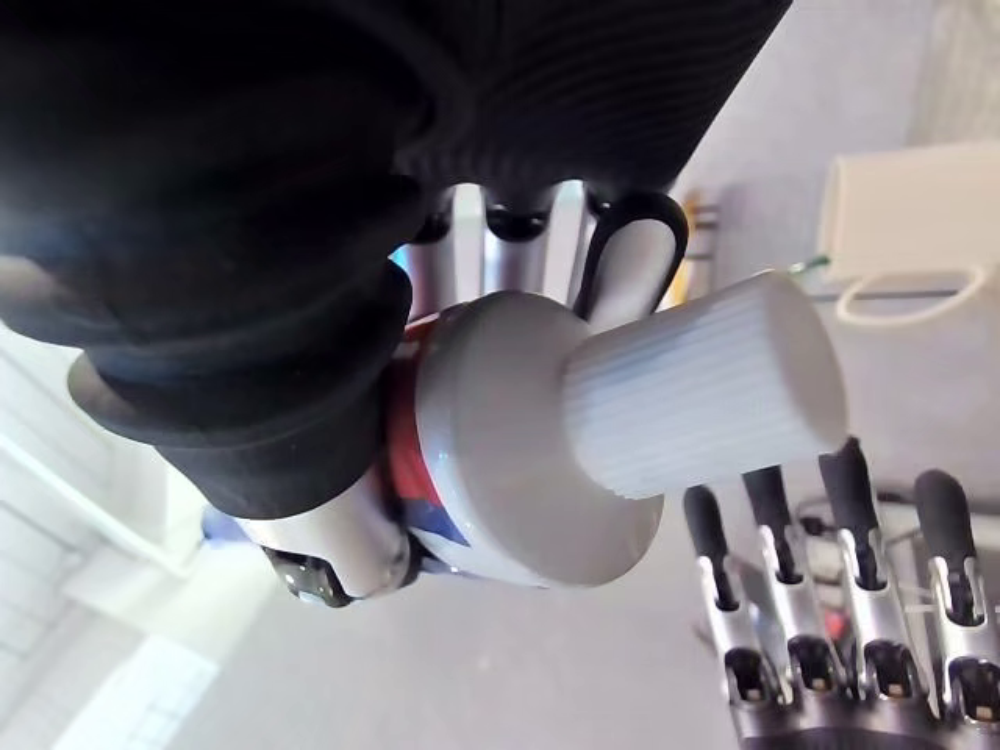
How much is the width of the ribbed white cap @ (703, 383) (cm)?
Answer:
2.6 cm
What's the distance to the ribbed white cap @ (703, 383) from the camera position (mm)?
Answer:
65 mm
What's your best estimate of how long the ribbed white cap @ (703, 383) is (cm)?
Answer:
4.1 cm
